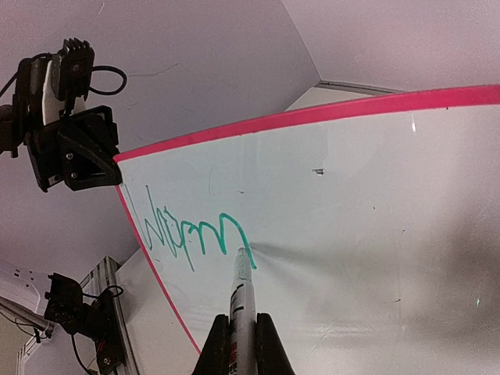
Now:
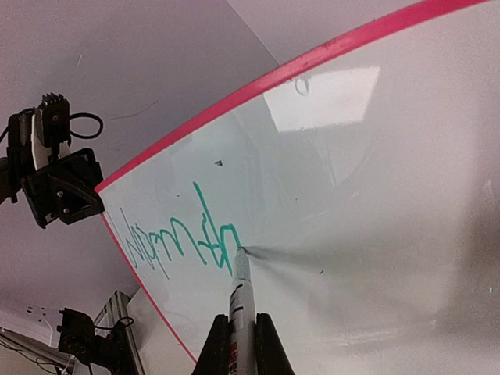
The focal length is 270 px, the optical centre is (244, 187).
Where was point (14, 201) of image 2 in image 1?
[14, 155]
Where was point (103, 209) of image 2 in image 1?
[120, 182]
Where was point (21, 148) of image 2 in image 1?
[30, 97]
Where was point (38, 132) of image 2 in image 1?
[53, 82]
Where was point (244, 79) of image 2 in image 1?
[270, 56]
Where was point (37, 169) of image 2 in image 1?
[46, 123]
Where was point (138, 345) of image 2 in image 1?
[126, 317]
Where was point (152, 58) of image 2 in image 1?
[180, 19]
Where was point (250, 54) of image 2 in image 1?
[280, 31]
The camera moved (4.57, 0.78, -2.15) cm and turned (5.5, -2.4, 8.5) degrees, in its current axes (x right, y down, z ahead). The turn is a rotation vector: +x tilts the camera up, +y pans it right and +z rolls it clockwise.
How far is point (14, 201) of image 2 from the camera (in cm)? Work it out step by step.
In image 1: (14, 155)
Lens distortion: too large to triangulate
Depth by eye ≈ 27.9 cm
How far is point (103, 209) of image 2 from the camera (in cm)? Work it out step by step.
In image 1: (120, 182)
Lens distortion: too large to triangulate
Depth by eye ≈ 23.8 cm
